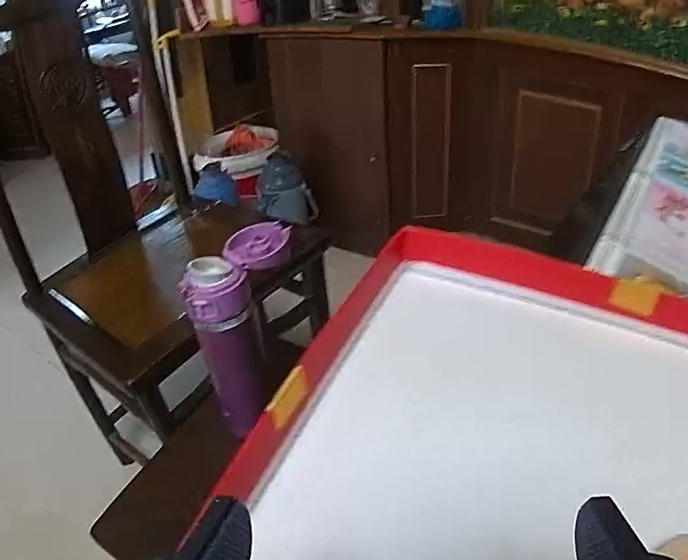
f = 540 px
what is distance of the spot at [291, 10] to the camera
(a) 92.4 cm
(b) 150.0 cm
b
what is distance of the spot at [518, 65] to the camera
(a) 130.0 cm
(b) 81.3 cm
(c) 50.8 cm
a
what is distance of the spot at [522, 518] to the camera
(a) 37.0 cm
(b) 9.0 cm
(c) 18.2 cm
c
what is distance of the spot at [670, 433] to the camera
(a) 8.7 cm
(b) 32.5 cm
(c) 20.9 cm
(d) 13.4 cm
c
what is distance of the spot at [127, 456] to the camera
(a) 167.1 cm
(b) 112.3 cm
b
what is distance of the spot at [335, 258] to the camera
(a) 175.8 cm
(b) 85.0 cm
a
